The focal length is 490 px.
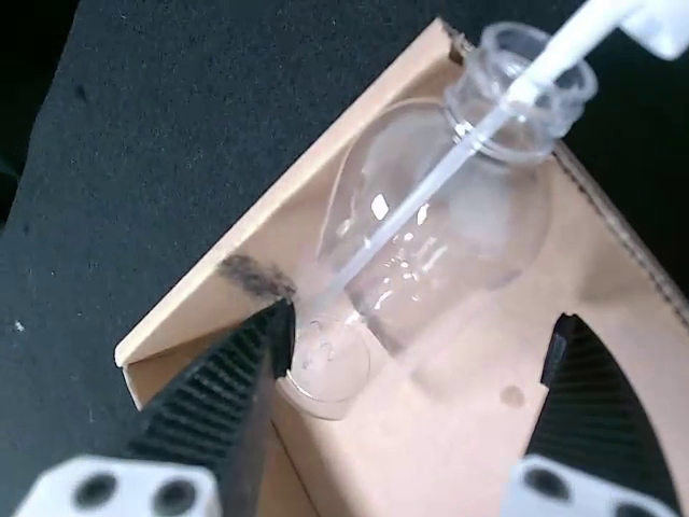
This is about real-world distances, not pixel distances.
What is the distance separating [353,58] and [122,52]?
138 millimetres

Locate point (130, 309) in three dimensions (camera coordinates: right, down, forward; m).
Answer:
(-0.114, 0.031, 0.270)

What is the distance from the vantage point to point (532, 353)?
14.2cm

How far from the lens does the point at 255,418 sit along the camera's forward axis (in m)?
0.101

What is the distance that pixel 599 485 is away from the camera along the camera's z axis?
0.074m

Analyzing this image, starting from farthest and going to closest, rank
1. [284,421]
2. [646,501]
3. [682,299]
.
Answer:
1. [284,421]
2. [682,299]
3. [646,501]

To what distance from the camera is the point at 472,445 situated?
6.21 inches

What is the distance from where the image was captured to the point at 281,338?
123 mm

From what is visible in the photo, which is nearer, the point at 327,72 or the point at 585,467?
the point at 585,467

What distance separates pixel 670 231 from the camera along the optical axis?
119mm

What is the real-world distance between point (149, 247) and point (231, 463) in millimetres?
189

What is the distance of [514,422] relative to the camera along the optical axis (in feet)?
0.486

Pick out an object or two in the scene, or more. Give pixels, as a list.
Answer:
- clear bottle [431, 238]

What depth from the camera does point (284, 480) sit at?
200 mm

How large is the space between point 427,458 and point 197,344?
100 mm

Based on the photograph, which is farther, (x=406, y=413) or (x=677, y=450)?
(x=406, y=413)

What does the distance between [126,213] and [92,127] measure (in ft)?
0.173

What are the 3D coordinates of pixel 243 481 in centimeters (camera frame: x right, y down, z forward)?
(-1.8, 4.3, 9.1)
